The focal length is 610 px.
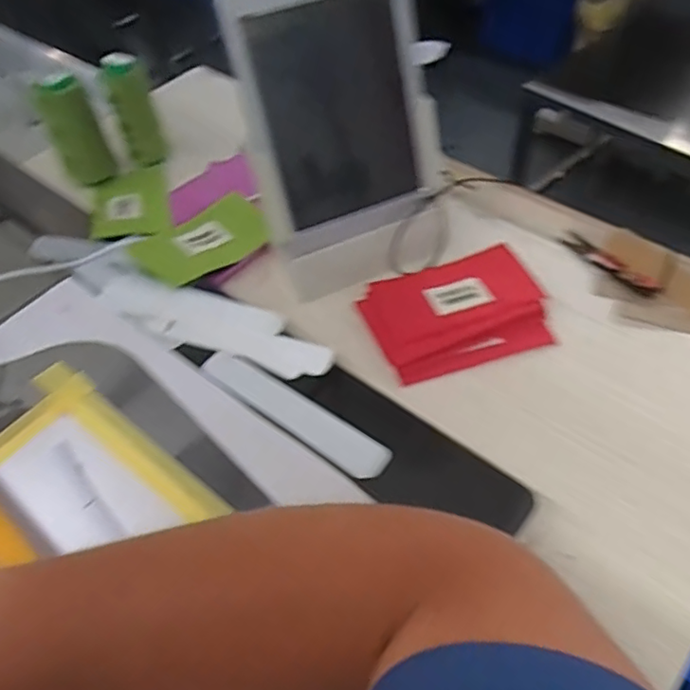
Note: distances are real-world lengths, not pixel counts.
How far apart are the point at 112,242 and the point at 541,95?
1.164 m

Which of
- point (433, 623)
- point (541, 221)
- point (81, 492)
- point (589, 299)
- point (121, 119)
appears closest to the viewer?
point (433, 623)

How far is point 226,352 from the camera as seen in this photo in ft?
1.637

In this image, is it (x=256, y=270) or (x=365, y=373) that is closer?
(x=365, y=373)

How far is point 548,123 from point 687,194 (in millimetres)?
529

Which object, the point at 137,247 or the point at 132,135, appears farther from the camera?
the point at 132,135

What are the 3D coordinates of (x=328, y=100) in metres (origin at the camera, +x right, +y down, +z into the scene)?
(-0.014, -0.210, 0.523)

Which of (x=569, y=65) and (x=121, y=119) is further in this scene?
(x=569, y=65)

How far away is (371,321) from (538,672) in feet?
1.159

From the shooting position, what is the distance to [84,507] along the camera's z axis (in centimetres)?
42.9

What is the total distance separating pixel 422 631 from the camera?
233mm

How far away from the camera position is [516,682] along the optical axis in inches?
7.59

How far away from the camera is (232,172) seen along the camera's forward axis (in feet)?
2.332

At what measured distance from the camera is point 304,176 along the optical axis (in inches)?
21.26

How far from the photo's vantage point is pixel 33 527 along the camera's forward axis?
0.432 meters

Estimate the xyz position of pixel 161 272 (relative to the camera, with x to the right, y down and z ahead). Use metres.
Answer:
(-0.173, -0.068, 0.576)

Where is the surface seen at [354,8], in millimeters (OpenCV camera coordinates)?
(8, -280, 507)

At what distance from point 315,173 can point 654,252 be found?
0.313 meters

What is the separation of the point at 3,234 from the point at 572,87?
1.599m

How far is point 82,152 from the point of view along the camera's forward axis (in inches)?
26.19

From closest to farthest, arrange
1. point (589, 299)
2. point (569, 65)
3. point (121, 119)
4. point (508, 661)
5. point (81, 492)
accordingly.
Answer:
point (508, 661) < point (81, 492) < point (589, 299) < point (121, 119) < point (569, 65)

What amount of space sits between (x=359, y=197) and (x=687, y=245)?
4.700 ft

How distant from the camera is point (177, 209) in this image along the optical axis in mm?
666
